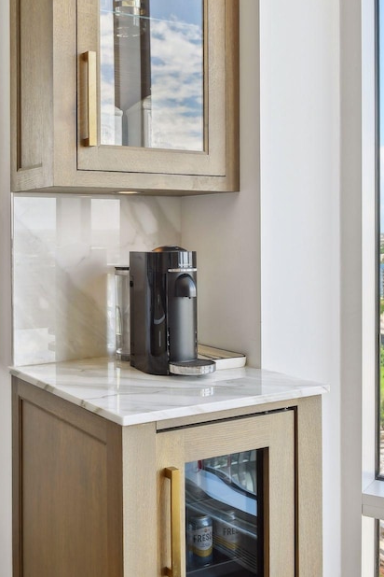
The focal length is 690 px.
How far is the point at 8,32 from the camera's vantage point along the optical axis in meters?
1.77

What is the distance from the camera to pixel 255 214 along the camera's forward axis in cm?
171

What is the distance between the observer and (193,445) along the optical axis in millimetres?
1391

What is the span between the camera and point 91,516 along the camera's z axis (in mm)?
1419

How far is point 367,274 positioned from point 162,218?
59 centimetres

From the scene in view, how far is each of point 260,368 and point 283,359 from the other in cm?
9

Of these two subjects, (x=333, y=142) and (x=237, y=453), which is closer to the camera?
(x=237, y=453)

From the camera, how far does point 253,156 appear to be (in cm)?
170

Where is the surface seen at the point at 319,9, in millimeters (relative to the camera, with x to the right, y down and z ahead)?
(340, -742, 1805)

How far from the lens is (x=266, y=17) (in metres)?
1.68

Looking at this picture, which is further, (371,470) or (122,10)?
(371,470)

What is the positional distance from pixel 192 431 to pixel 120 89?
77cm

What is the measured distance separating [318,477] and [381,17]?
1202 mm

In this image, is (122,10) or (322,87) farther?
(322,87)

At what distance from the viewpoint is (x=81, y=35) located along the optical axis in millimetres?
1477

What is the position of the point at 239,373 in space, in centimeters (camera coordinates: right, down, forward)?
(11, 20, 166)

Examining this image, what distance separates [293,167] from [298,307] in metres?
0.36

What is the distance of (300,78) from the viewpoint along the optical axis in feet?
5.80

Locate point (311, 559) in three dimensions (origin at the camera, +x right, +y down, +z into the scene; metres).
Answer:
(0.26, 0.60, 1.59)

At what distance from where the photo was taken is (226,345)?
1.84m

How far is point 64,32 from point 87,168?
11.9 inches
